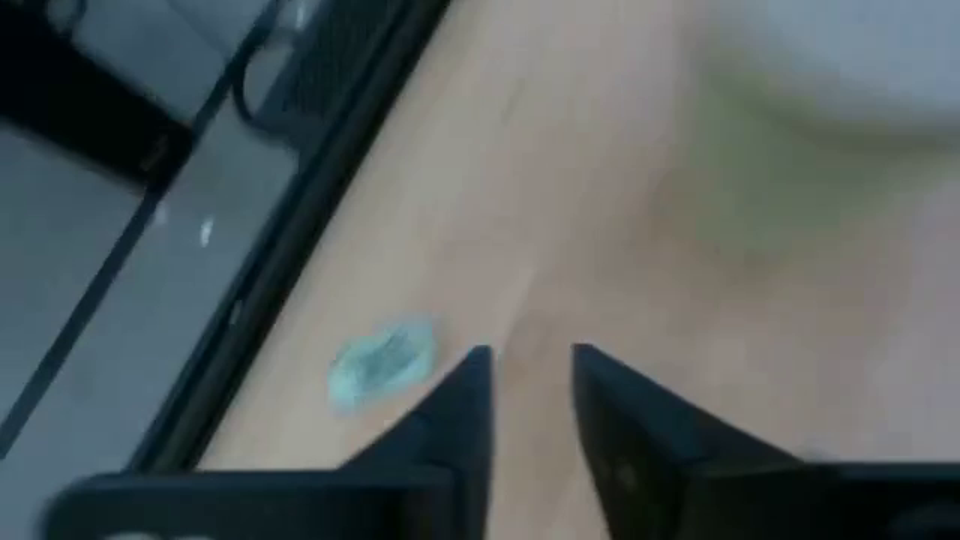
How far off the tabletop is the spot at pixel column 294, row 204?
roughly 1.9 cm
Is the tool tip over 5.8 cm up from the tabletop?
yes
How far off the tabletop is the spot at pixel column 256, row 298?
roughly 1.6 cm
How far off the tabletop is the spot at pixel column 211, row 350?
roughly 1.9 cm
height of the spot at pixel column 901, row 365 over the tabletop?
roughly 0.0 cm
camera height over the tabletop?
roughly 21.2 cm
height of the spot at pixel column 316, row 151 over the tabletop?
roughly 2.0 cm
